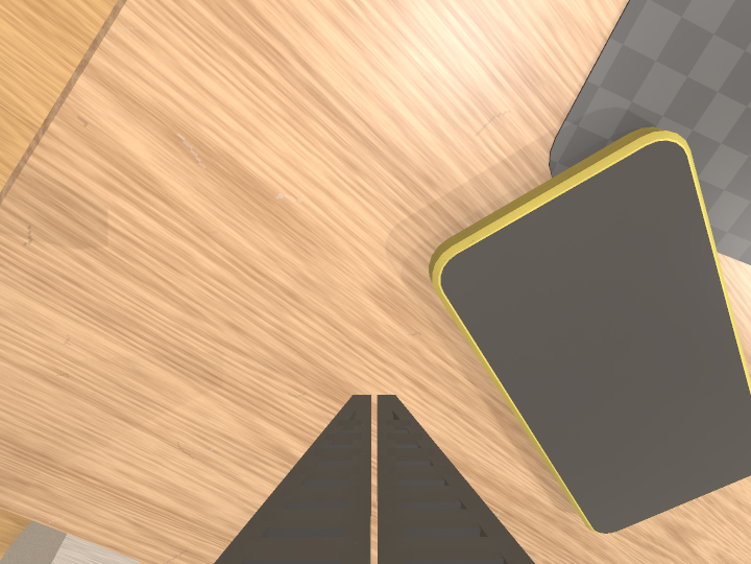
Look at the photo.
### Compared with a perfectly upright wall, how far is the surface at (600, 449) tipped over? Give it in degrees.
90 deg.

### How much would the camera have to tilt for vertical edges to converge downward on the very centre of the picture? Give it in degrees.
29 deg.

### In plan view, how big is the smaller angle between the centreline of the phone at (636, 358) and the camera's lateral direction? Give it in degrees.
58 deg.

